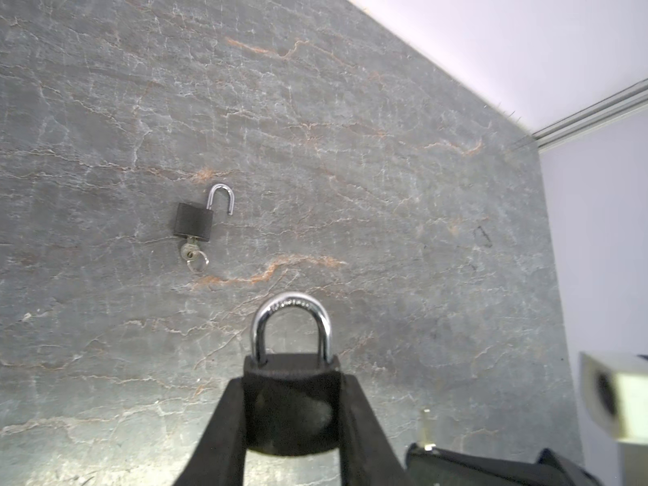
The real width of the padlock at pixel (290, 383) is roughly 3.1 cm.
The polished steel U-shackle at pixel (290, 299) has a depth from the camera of 8.7 cm.
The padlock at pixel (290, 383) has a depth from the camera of 8.3 cm.
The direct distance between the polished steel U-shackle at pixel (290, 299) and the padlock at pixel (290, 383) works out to 2.4 cm.
